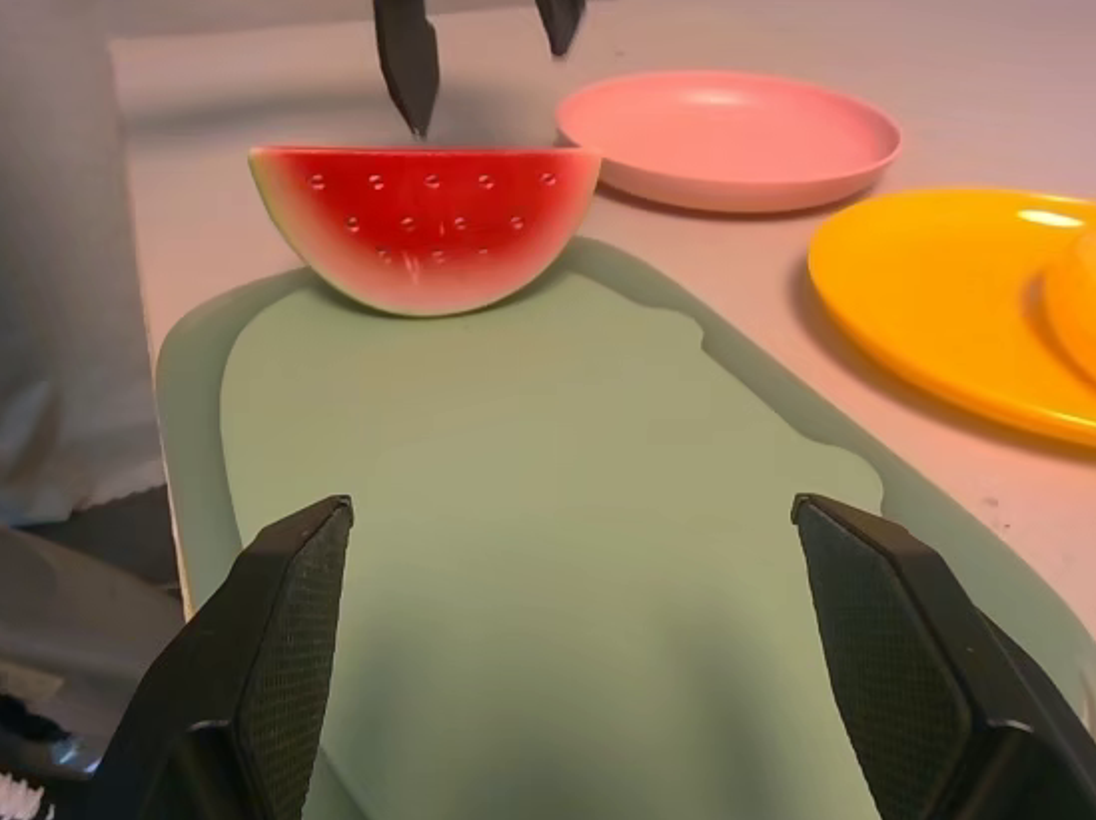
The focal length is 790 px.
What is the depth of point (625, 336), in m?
0.316
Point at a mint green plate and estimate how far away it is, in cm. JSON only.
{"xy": [579, 651], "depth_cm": 20.7}
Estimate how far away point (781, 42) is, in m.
0.648
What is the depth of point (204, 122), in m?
0.532
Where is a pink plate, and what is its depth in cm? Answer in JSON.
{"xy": [689, 138], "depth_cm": 46.3}
